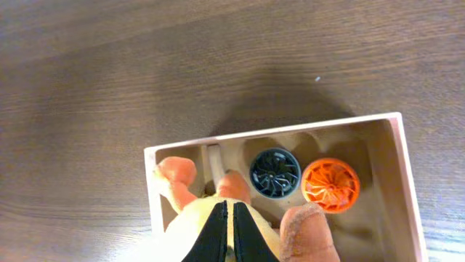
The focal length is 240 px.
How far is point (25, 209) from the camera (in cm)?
40.6
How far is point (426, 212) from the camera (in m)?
0.22
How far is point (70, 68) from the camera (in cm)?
37.9
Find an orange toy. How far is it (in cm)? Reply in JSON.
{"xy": [330, 185], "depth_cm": 21.8}
